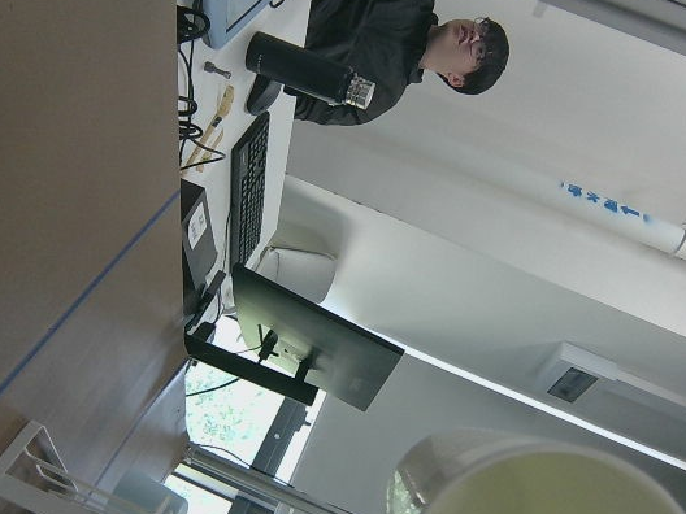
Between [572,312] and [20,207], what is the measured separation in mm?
2254

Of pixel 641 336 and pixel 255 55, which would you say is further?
pixel 641 336

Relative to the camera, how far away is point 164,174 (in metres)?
0.692

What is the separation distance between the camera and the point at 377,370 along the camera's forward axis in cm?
108.0

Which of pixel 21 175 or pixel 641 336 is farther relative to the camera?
pixel 641 336

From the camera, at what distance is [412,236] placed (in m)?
2.421

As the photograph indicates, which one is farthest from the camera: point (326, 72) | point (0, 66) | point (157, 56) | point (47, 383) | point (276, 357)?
point (276, 357)

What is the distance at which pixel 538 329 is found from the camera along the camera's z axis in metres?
2.520

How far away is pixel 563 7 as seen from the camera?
0.421 metres

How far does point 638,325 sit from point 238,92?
187.9cm

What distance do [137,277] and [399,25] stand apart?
1.206 m

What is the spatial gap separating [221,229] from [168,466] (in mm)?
505

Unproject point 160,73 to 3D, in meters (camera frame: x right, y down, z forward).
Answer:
(-0.179, -0.180, 0.592)

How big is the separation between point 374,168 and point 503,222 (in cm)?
57.1

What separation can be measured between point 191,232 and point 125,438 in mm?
332

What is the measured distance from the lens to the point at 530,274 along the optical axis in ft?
7.630

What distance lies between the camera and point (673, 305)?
232.6cm

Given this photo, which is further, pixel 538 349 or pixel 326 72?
pixel 538 349

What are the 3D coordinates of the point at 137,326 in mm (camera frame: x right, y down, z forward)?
(-269, 91, 792)

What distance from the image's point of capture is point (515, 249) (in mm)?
2371

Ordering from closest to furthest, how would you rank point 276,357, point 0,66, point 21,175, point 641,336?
point 0,66, point 21,175, point 276,357, point 641,336

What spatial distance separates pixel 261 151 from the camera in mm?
1290

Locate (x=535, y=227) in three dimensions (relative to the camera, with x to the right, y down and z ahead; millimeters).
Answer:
(782, -119, 2440)
